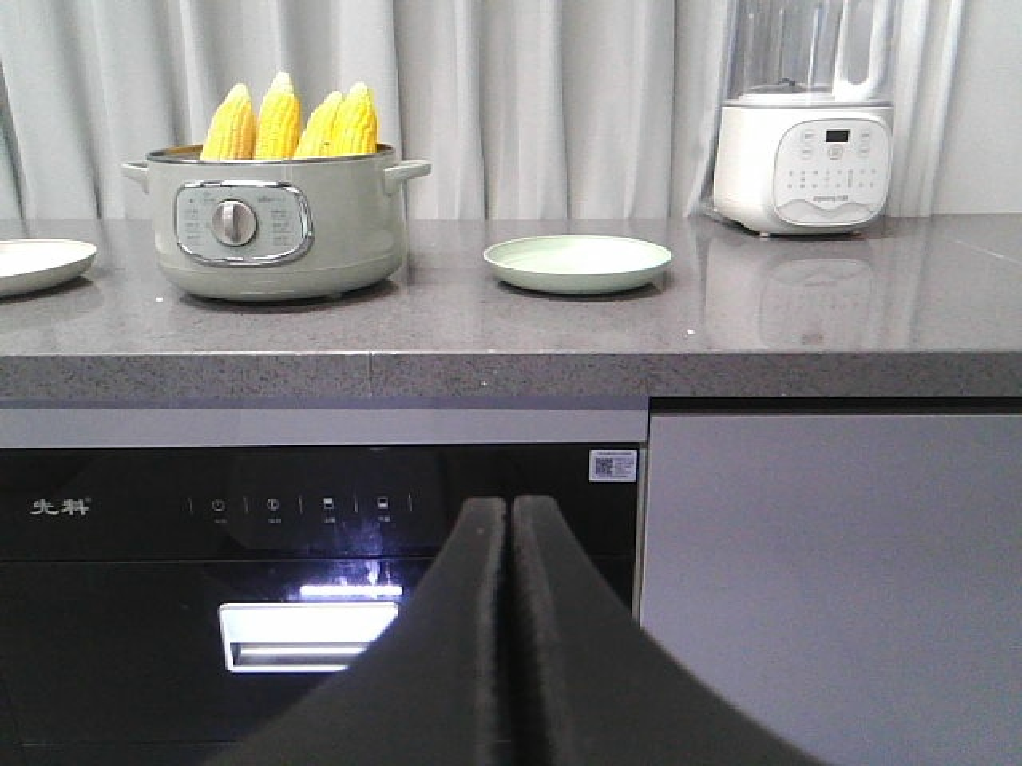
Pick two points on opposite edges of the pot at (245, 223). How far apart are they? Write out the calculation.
Physical span ~ 23.4 cm
Endpoints: (154, 223), (404, 223)
Span in the image = 404 - 154 = 250 px
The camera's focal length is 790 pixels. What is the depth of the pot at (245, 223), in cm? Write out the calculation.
Depth = focal length * physical span / span in the image = 790 * 23.4 / 250 = 73.9 cm
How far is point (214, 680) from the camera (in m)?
0.763
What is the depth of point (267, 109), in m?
0.870
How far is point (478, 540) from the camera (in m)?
0.101
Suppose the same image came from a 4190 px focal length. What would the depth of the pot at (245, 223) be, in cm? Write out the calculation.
Depth = focal length * physical span / span in the image = 4190 * 23.4 / 250 = 392.2 cm
